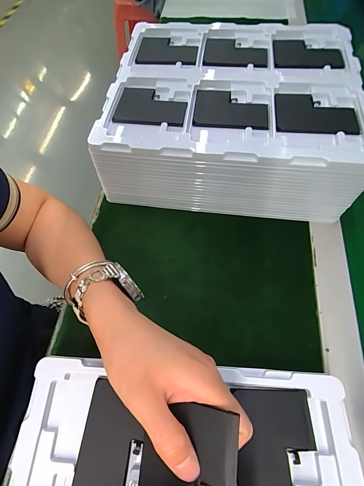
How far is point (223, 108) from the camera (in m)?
0.337
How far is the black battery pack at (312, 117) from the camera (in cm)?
32.8
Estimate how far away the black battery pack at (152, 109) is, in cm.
35.1
